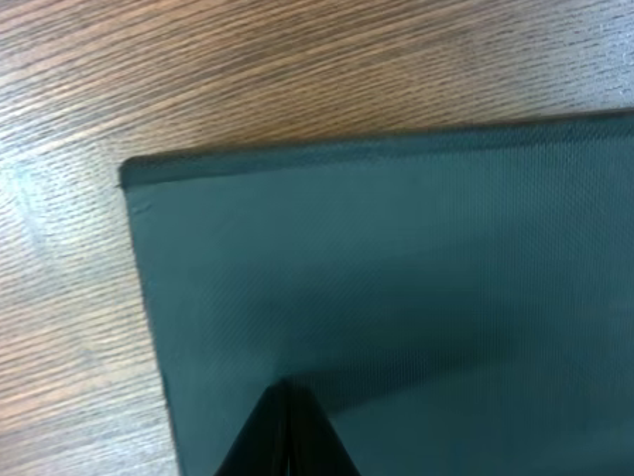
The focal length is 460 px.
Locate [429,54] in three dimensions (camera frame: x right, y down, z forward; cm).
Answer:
(3.9, -6.5, 16.4)

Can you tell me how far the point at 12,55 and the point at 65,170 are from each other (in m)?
0.041

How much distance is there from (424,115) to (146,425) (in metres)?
0.167

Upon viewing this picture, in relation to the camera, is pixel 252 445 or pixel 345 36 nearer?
pixel 252 445

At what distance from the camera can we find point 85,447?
188mm

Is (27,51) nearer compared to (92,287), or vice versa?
(27,51)

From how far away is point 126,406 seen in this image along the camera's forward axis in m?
0.185

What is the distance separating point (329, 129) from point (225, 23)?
0.051 m

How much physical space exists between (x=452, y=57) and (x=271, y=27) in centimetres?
6.4

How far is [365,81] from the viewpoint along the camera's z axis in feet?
0.538

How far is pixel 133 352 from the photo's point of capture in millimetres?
180

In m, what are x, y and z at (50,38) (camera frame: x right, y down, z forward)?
(-0.091, -0.068, 0.151)

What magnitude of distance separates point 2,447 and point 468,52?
24.3cm

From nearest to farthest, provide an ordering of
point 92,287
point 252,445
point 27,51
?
point 252,445
point 27,51
point 92,287

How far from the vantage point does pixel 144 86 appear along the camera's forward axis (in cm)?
15.8

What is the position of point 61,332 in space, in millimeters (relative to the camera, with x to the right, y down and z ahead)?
(-102, 38, 176)

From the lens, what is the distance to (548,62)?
0.168 meters

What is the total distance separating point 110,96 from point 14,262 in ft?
0.240

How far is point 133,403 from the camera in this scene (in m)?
0.185

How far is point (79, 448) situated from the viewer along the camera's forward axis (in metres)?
0.188

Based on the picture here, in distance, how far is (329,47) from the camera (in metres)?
0.160

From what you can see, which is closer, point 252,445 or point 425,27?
point 252,445

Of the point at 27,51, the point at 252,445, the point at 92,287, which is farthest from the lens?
the point at 92,287
